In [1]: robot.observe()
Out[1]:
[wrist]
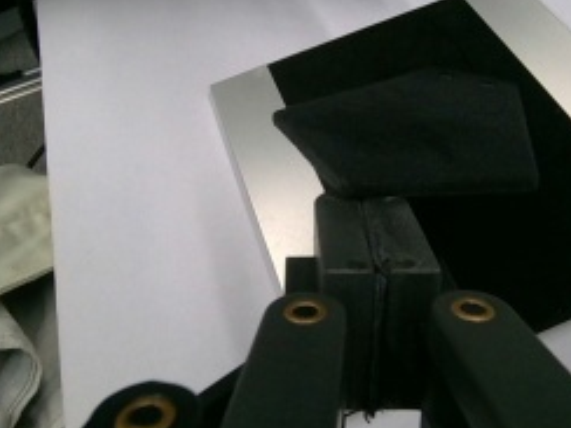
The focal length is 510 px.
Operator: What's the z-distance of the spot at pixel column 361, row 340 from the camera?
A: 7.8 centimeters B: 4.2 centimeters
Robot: A
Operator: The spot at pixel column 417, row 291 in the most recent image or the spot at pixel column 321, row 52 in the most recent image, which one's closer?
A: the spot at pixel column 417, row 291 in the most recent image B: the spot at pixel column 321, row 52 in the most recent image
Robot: A
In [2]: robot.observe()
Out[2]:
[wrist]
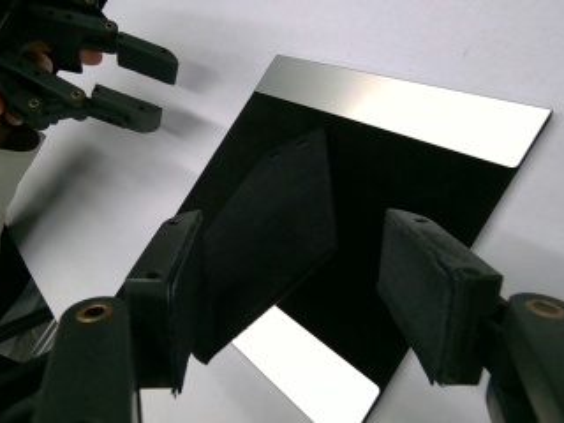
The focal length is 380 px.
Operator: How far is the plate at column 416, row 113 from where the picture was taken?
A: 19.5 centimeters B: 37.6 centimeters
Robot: A
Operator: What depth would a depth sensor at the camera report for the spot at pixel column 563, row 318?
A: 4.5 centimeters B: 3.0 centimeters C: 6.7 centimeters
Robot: C
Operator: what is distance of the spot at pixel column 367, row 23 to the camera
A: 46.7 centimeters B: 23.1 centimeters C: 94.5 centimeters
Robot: B
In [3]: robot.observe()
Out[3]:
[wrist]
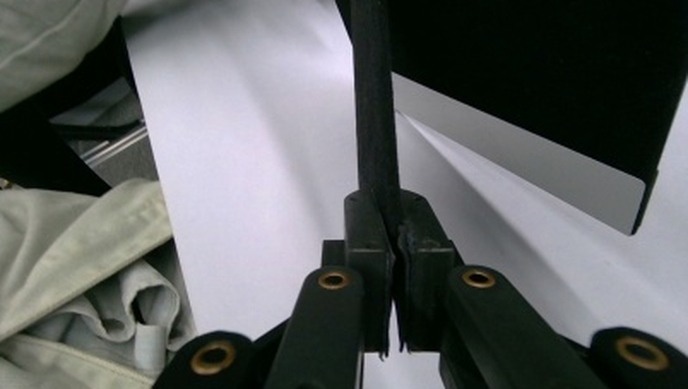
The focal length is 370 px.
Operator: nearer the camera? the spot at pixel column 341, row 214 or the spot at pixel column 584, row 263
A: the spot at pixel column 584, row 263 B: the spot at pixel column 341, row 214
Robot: A
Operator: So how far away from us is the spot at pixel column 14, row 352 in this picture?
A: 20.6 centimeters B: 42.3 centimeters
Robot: A
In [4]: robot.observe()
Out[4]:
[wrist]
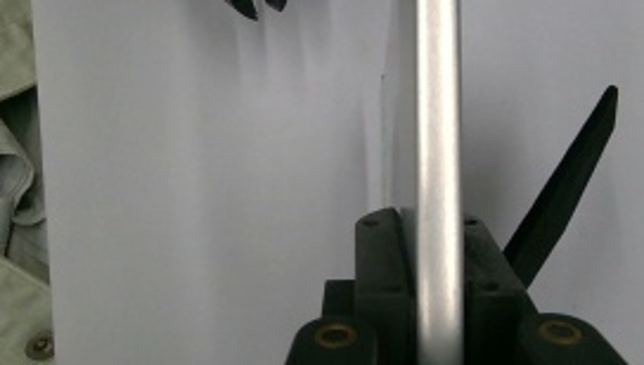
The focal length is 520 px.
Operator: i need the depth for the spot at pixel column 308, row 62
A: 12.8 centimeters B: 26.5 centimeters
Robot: B
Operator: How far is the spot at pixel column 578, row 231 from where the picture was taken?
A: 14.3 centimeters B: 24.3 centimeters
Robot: B
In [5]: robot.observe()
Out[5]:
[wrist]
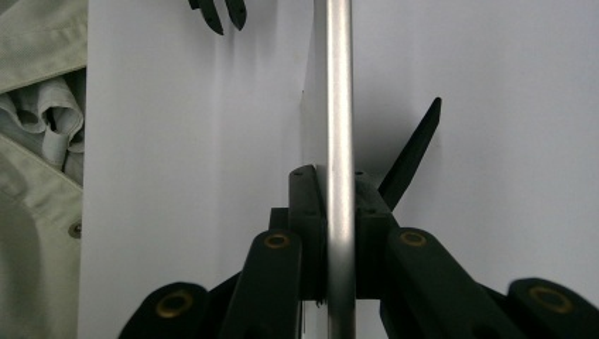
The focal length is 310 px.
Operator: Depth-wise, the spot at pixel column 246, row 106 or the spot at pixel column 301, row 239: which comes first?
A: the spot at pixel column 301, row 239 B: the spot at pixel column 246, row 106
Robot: A
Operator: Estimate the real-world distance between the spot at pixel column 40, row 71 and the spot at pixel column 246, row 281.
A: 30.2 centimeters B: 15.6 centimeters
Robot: A
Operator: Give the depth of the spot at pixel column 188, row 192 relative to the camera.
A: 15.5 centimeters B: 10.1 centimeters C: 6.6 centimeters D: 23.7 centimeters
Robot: D
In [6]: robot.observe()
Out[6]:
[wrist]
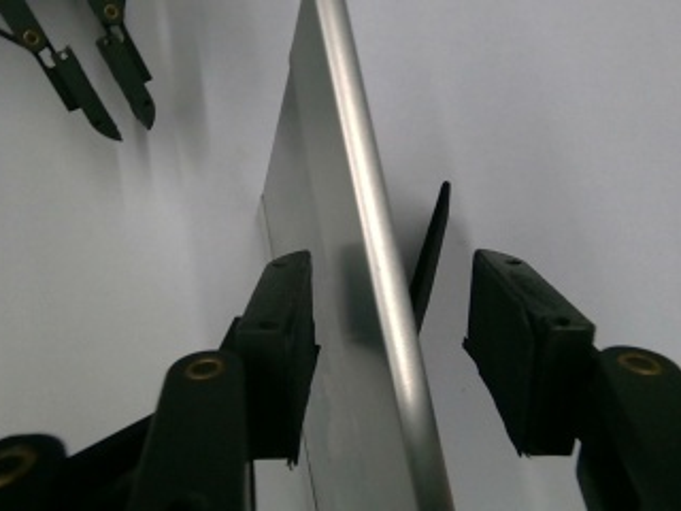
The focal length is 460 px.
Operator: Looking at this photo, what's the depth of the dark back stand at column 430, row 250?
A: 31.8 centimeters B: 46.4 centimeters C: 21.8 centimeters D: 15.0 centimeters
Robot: C
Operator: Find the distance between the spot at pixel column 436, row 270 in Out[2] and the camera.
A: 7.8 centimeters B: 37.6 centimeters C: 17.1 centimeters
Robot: A
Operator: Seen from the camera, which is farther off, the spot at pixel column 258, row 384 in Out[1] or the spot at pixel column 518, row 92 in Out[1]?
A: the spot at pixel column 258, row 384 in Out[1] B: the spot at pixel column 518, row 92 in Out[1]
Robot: B
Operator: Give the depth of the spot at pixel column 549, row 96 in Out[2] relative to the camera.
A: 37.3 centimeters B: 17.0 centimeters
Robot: B
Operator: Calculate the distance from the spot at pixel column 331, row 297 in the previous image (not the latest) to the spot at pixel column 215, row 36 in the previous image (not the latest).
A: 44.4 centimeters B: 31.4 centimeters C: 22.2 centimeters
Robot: C
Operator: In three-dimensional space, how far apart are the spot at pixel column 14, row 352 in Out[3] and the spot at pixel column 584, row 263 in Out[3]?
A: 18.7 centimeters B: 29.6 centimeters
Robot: B
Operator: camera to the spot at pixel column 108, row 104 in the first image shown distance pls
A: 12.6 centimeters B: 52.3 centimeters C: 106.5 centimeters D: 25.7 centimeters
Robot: D
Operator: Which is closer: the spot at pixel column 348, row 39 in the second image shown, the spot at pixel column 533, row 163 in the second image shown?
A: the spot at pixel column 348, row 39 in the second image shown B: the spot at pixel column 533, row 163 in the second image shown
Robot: B
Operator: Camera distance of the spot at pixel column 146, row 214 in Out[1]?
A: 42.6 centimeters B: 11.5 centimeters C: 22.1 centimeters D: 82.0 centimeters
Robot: C
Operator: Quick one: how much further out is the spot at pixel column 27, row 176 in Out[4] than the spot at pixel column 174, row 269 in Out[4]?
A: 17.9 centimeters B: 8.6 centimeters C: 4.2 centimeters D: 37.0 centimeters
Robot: C
